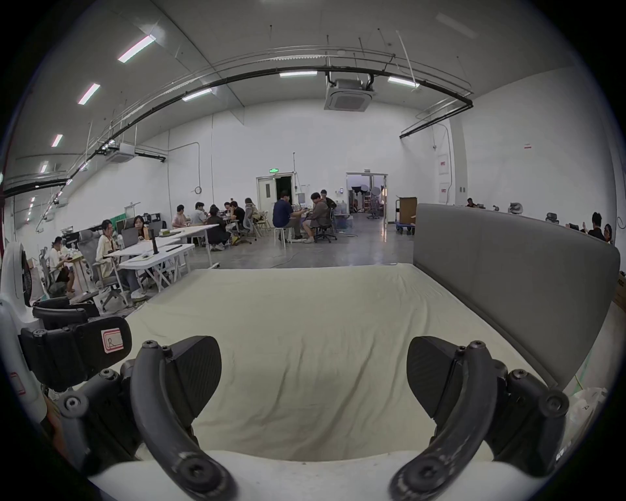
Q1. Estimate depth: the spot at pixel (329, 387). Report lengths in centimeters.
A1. 46 cm

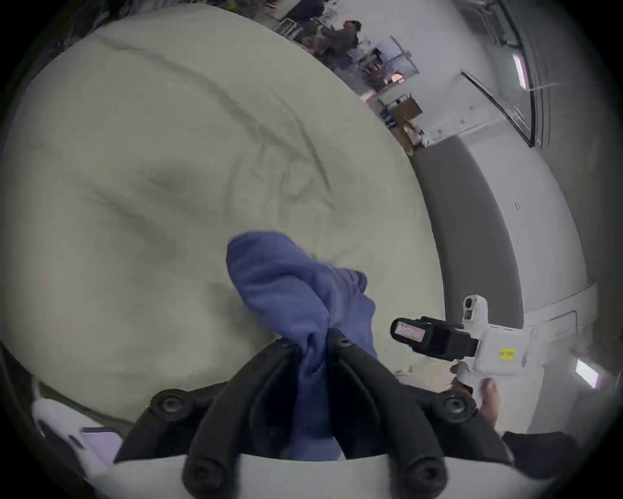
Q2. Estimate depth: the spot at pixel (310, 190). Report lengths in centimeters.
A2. 32 cm

